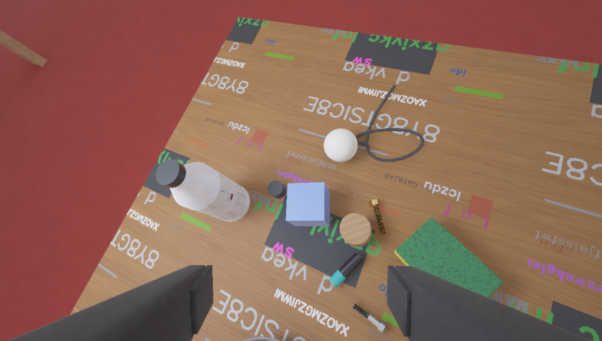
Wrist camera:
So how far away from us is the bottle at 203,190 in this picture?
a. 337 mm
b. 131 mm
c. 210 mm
a
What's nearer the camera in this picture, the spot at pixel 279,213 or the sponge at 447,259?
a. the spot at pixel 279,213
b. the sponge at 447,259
b
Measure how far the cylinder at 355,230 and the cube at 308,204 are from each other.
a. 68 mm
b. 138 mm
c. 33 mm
a
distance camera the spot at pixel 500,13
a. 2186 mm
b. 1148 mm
b
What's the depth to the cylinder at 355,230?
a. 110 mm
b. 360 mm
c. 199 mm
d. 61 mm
b
